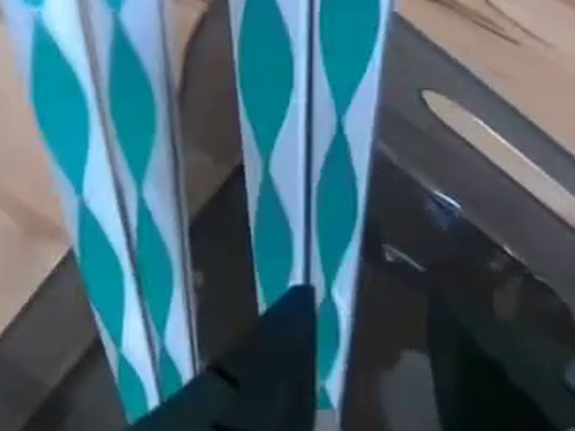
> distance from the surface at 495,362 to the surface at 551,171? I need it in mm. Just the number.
130
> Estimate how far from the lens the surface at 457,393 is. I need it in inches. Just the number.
3.4
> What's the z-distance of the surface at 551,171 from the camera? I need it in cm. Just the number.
18.6
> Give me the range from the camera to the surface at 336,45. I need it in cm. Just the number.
10.3
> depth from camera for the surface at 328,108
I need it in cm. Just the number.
10.7
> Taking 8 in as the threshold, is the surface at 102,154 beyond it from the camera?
no
